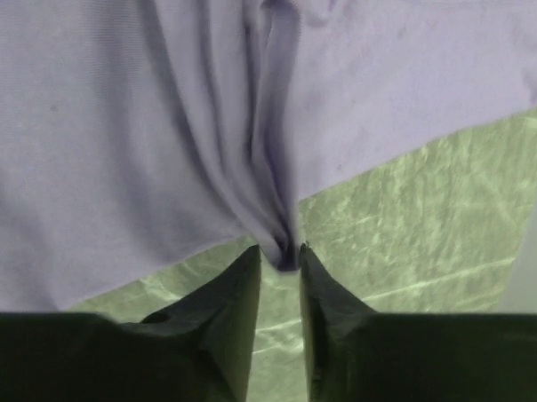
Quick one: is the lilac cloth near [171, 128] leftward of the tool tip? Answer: yes
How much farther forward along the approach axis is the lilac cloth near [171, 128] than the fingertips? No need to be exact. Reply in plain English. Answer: In the gripper's forward direction, the gap from the tips to the lilac cloth near [171, 128] measures 3 cm.
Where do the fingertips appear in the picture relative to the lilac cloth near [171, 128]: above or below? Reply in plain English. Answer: The fingertips appear below the lilac cloth near [171, 128] in the picture.
